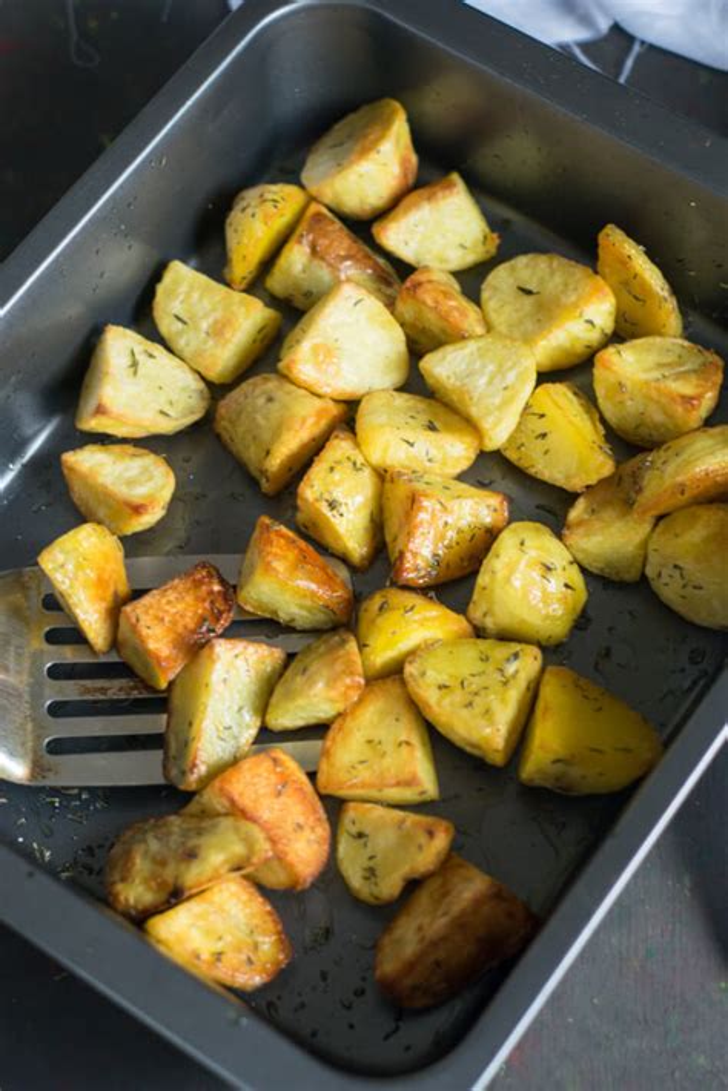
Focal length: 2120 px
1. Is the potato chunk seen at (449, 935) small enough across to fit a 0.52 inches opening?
No
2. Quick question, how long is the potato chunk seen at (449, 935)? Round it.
I'd guess 2 inches.
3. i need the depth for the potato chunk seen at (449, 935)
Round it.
It's about 24 inches away.
